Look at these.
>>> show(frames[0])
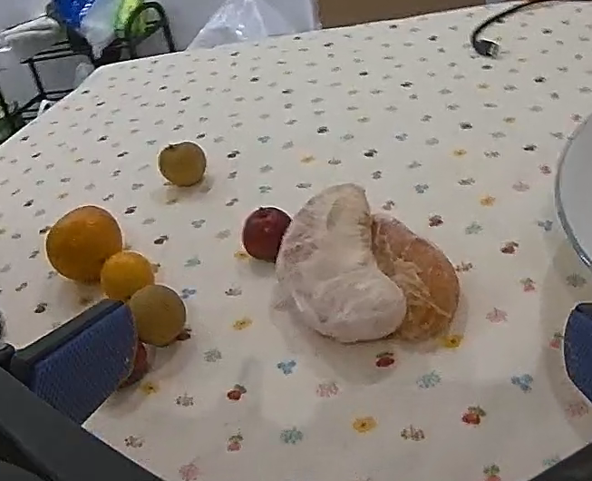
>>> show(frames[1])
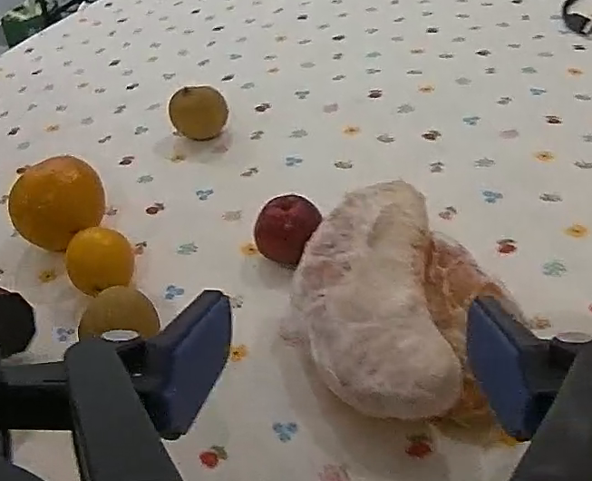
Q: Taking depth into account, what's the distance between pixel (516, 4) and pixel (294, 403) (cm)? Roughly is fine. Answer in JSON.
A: {"estimate_cm": 33}
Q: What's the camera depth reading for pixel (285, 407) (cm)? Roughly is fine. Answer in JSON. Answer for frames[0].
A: {"estimate_cm": 24}
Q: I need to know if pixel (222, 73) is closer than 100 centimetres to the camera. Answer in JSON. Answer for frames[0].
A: {"estimate": true}
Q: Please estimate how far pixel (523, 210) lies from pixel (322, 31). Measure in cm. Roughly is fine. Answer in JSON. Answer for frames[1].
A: {"estimate_cm": 21}
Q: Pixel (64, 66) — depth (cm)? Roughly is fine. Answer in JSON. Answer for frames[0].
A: {"estimate_cm": 214}
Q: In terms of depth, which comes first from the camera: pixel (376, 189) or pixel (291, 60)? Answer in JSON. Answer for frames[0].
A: {"estimate": "pixel (376, 189)"}
